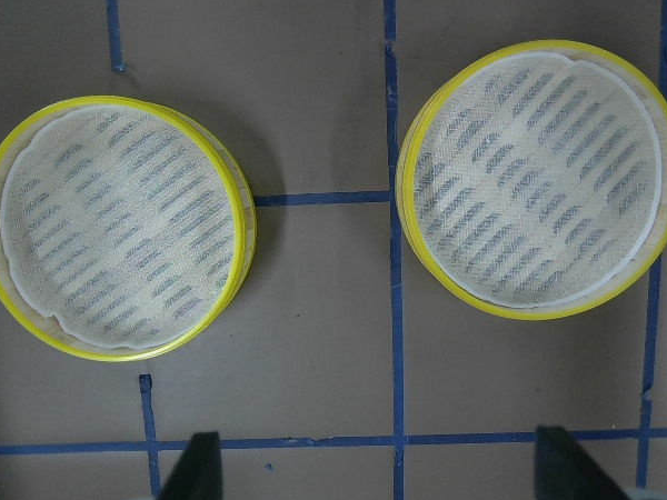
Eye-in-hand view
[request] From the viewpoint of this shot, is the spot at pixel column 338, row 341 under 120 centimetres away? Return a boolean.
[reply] true
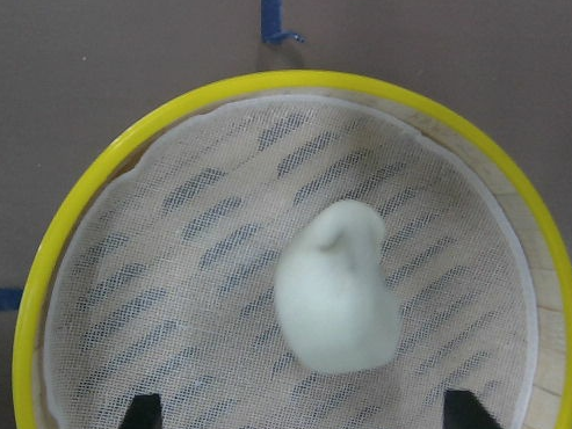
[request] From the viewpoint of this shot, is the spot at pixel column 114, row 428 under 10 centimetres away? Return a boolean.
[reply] false
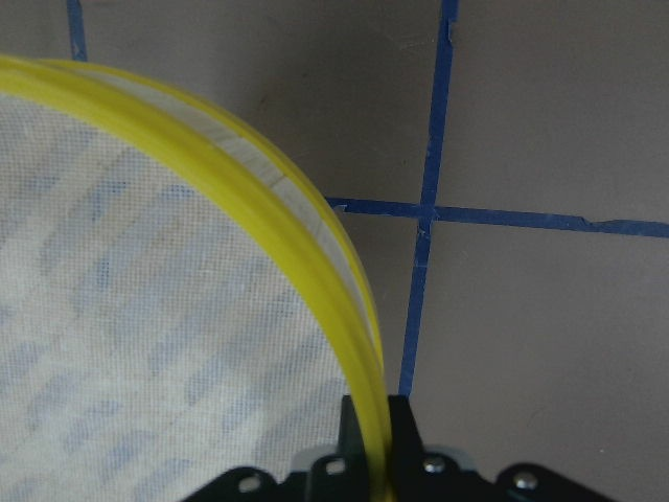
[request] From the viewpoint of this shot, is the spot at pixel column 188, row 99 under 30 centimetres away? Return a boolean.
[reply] true
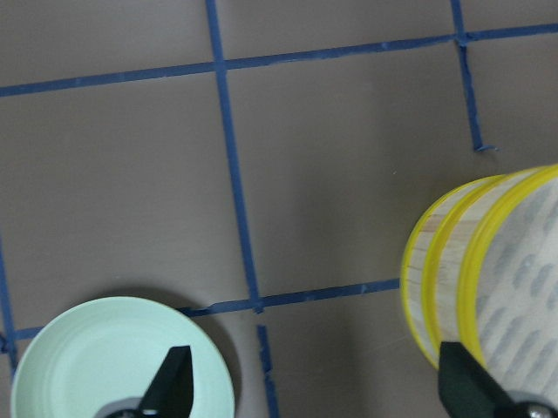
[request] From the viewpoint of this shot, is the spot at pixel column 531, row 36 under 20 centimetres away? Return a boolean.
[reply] false
